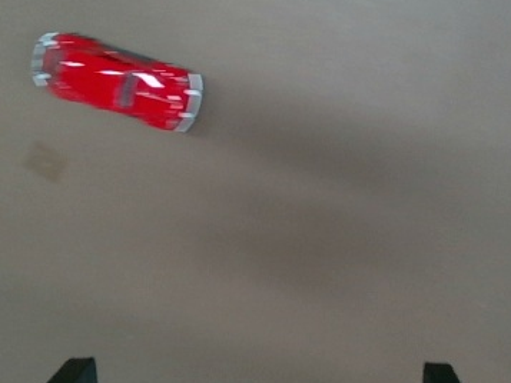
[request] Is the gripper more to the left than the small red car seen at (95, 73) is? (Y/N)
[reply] N
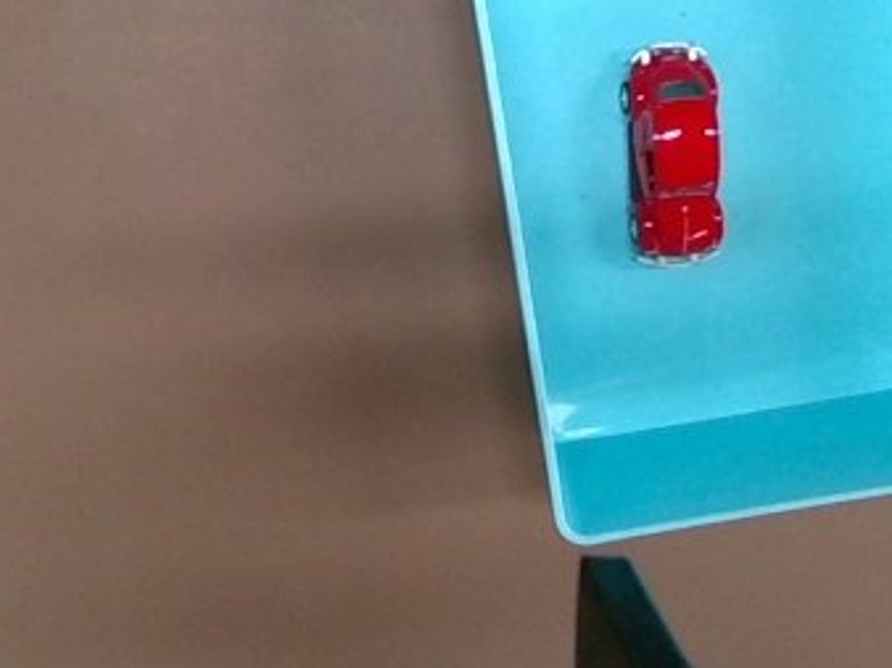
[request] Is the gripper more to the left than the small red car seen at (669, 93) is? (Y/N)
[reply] Y
